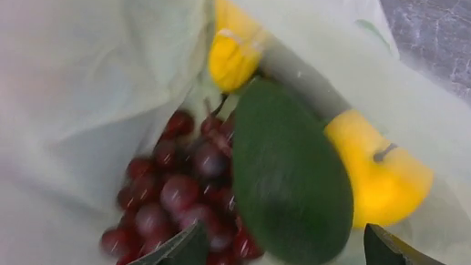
1. In the camera view, does sliding the yellow pear @ (232,51) toward the yellow-orange round fruit @ (387,183) mean moving it right or left? Format: JSON
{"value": "right"}
2. If a detector's box for the dark green oval fruit @ (291,183) landed squarely on the yellow-orange round fruit @ (387,183), is the box displaced to the right or left of where it belongs? Format: JSON
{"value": "right"}
